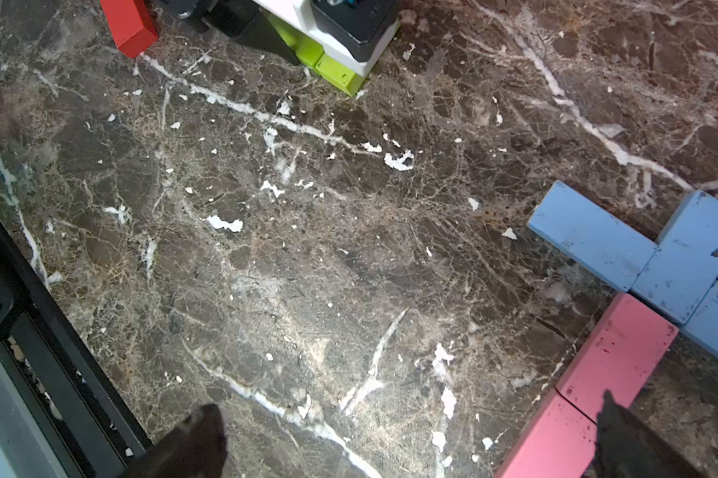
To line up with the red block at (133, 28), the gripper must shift left.
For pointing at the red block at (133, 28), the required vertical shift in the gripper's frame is up.
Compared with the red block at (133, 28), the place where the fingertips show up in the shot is lower.
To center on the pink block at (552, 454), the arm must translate right.
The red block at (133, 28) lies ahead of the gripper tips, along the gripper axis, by 27.6 centimetres.
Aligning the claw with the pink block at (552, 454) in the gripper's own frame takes 7.3 centimetres right and 9.9 centimetres down.
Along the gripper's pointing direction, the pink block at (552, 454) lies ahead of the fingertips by 5.4 centimetres.
